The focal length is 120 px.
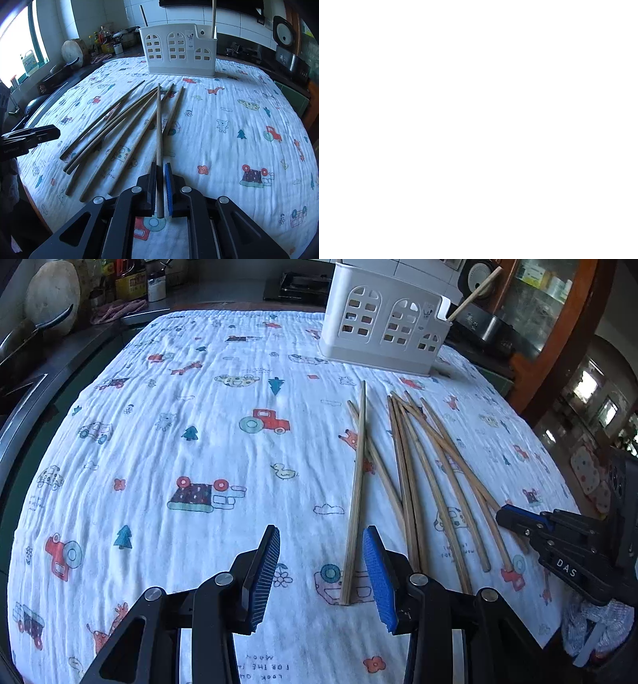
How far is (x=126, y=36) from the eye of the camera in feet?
2.538

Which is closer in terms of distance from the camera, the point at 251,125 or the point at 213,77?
the point at 251,125

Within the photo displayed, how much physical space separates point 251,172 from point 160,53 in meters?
0.314

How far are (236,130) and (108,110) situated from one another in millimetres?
224

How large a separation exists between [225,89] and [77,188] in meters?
0.323

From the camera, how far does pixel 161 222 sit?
0.097m

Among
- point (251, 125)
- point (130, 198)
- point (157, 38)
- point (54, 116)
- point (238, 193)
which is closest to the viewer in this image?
point (130, 198)

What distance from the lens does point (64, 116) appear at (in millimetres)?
252

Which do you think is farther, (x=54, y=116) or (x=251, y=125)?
(x=54, y=116)

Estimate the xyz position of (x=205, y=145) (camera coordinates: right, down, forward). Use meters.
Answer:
(0.059, 0.013, 0.147)

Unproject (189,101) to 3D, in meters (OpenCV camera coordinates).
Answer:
(0.053, -0.059, 0.207)

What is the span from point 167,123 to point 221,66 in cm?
34.1

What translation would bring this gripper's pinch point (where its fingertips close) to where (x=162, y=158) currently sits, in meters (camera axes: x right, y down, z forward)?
(0.003, -0.012, 0.003)

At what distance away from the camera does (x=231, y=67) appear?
1.070 ft

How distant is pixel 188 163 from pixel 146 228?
8.5 cm

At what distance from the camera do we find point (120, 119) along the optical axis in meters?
0.192

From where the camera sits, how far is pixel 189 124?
0.566 ft

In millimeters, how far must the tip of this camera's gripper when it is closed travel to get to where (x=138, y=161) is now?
30

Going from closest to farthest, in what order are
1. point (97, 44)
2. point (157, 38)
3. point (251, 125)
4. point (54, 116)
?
point (251, 125) < point (157, 38) < point (54, 116) < point (97, 44)

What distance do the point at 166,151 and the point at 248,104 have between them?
18.9 centimetres

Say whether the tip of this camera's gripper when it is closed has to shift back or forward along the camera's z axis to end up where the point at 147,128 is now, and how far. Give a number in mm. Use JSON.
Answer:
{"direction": "forward", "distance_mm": 47}

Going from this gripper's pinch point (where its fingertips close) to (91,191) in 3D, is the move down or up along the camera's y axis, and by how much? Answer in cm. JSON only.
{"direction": "down", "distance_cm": 3.3}

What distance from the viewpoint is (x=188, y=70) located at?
27.6cm

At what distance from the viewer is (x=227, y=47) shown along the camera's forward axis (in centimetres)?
67.5

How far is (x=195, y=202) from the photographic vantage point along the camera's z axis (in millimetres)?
64

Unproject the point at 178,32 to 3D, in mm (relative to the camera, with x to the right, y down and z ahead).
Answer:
(44, -234, 203)

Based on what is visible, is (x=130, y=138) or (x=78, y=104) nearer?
(x=130, y=138)
